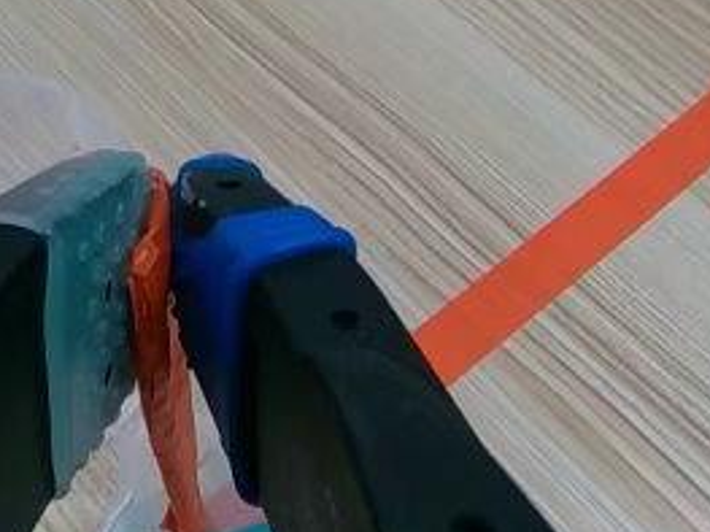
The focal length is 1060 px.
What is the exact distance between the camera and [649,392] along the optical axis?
0.322 m

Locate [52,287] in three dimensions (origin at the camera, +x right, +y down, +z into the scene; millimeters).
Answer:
(-29, 2, 101)

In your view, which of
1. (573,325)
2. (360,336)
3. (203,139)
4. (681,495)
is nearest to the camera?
(360,336)

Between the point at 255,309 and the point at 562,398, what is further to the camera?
the point at 562,398

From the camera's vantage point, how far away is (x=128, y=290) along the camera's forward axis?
0.120m

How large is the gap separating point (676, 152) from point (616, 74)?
3.8 centimetres

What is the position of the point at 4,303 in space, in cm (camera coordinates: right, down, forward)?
(-3.1, 0.3, 9.2)

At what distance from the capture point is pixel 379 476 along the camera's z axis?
73mm

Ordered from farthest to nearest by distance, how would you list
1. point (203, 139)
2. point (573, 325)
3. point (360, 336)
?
1. point (203, 139)
2. point (573, 325)
3. point (360, 336)

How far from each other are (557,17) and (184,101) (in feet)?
0.463

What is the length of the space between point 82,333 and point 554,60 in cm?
30.2

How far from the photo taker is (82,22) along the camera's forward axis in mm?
401

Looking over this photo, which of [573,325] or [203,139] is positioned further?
[203,139]

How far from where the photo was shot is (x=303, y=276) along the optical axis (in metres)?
0.098

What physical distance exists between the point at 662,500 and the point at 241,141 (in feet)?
0.582

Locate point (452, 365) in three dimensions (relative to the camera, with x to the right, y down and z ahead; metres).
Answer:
(0.029, 0.030, 0.328)

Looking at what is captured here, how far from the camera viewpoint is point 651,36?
387 mm

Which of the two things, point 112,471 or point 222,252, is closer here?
point 222,252

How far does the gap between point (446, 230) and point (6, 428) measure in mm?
264

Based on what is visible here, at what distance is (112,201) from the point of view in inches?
4.51

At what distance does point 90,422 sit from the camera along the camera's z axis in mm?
116

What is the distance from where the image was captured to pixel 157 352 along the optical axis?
0.125m

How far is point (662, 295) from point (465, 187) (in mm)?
71
